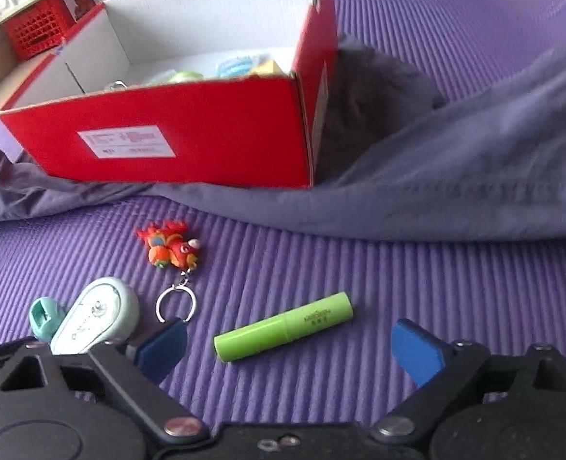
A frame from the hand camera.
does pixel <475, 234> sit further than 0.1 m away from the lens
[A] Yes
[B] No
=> [A]
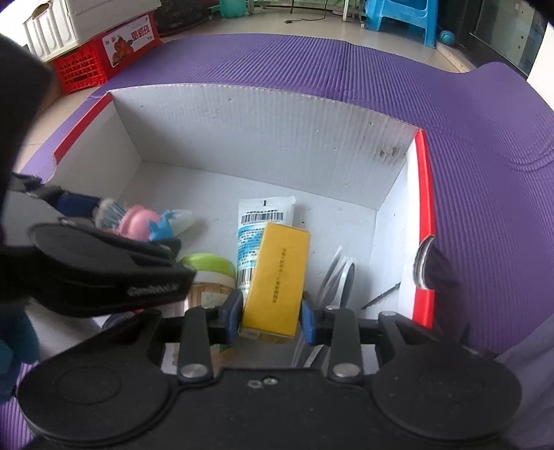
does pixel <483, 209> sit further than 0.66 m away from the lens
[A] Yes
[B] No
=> [B]
